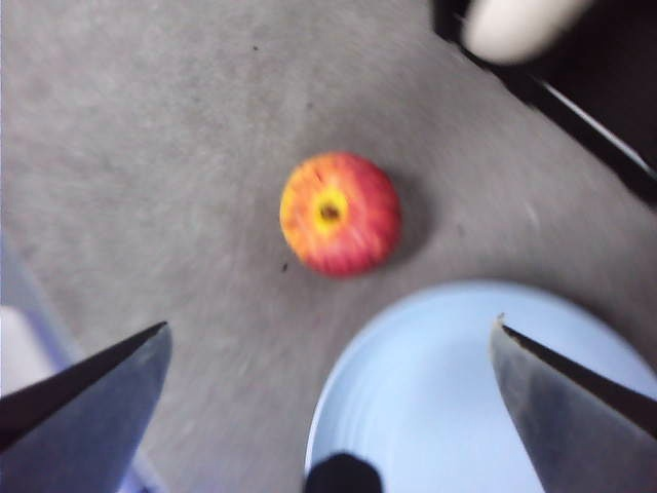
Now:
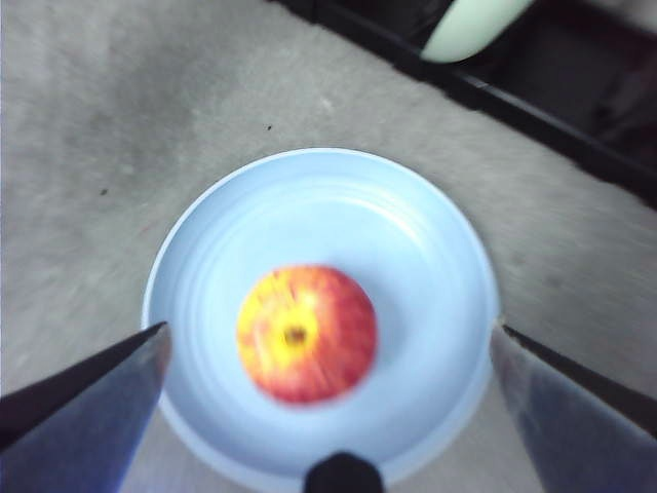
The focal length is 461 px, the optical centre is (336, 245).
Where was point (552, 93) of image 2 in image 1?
out of view
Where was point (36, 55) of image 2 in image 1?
[240, 92]
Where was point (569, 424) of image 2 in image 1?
on the gripper
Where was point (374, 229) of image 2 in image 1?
hidden
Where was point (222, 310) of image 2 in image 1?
[387, 426]
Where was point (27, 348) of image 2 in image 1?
[203, 407]
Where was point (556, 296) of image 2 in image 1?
out of view
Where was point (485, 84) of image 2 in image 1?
out of view
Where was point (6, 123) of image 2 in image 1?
[206, 165]
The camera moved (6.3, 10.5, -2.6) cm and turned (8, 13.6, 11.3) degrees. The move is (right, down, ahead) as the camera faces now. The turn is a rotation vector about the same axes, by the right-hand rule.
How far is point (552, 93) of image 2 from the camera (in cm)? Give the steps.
Match in image 1: out of view, so can't triangulate
Depth by eye ~ 31.5 cm
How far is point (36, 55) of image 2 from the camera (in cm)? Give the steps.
Match in image 1: (240, 92)
Lens distortion: small
With the camera's turn undone = (240, 92) rotated by (-8, -13.6, -11.3) degrees = (99, 184)
Parallax in y = 184 - 55 = 129 px
Pixels from centre = 184 - 245 = -61 px
Depth = (focal length * move down - pixels from centre * move ahead) / parallax = (461 * 10.5 - (-61) * (-2.6)) / 129 = (4840.5 - 158.6) / 129 = 4681.9 / 129 = 36.3 cm
